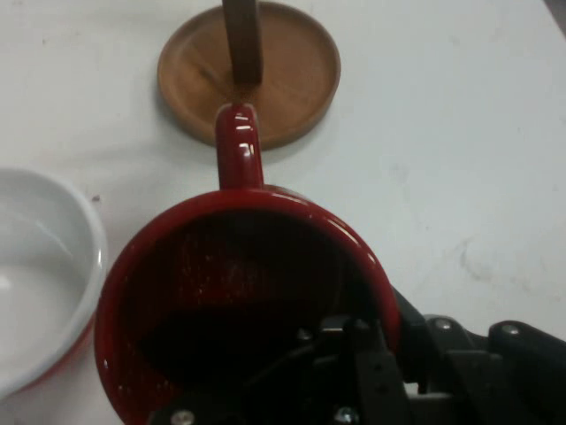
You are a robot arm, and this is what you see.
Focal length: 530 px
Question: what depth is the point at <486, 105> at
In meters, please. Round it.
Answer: 0.43

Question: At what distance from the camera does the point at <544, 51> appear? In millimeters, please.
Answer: 456

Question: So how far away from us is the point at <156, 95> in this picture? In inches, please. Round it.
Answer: 18

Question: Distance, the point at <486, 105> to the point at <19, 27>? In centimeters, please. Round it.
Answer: 41

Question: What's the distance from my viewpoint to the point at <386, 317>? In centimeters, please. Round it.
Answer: 16

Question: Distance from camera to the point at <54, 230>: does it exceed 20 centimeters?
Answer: yes

